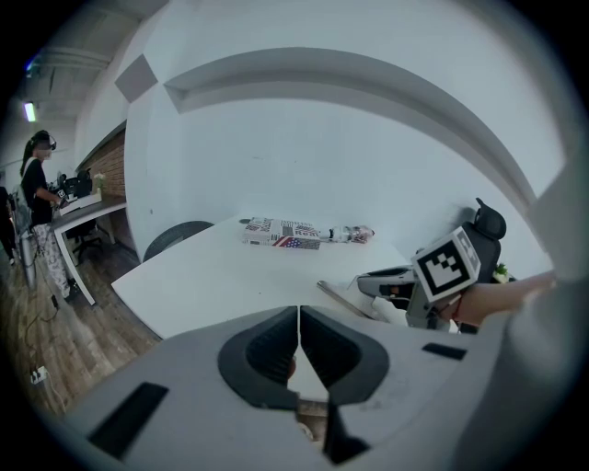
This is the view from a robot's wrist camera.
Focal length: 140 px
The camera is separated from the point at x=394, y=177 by 511 millimetres.
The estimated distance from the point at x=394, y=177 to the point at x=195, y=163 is 1015 millimetres.
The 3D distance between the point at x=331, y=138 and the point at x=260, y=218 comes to 452 millimetres.
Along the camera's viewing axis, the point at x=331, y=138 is 501 millimetres out.
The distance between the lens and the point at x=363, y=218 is 605 millimetres.
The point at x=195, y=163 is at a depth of 628 millimetres.
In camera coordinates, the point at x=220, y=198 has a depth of 682 millimetres.
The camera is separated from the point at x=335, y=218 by 626 millimetres.
